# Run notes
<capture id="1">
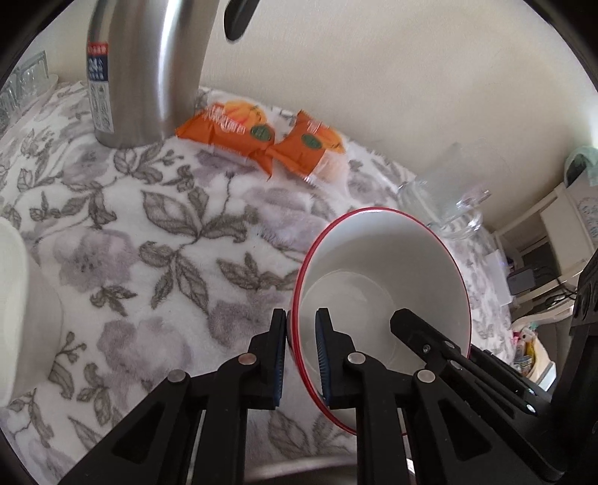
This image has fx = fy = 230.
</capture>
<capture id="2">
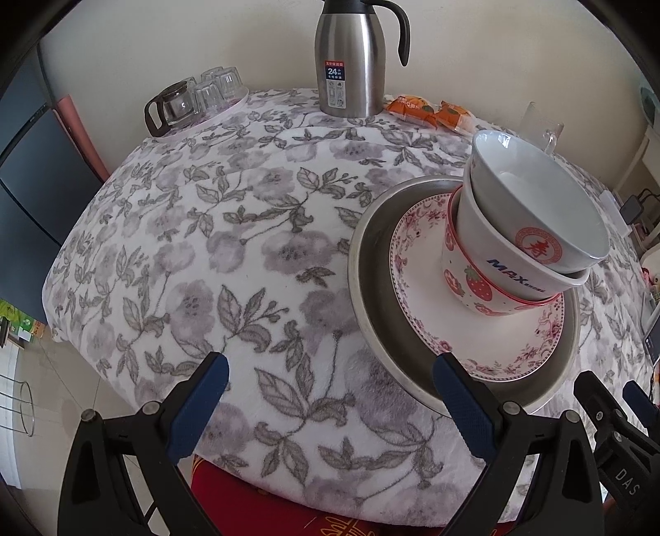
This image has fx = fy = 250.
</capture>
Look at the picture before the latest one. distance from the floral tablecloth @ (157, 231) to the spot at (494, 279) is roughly five hundred fifty-two millimetres
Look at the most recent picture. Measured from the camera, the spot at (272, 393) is two hundred three millimetres away.
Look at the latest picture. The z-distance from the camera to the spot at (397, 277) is one hundred eighty-six millimetres.
